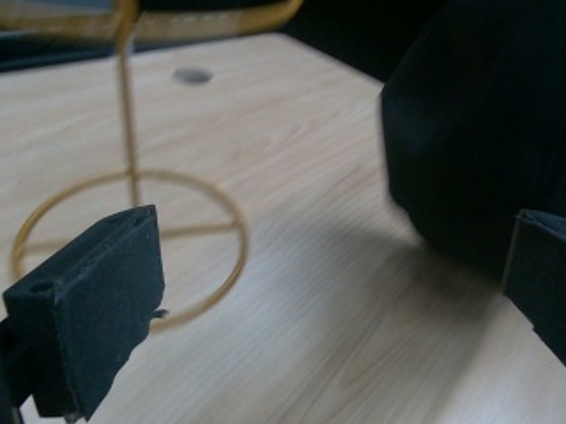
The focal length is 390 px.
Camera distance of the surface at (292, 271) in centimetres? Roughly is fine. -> About 29 centimetres
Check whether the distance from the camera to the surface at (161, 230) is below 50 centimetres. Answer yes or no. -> Yes
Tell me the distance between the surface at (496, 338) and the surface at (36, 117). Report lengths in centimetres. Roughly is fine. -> About 46 centimetres
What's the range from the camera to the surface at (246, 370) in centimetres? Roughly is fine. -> About 23 centimetres
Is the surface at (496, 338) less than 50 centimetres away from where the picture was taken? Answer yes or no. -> Yes
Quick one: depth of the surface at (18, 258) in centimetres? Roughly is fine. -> About 26 centimetres
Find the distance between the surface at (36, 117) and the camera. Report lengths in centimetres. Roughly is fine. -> About 39 centimetres
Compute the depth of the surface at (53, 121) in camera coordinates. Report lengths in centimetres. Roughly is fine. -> About 39 centimetres
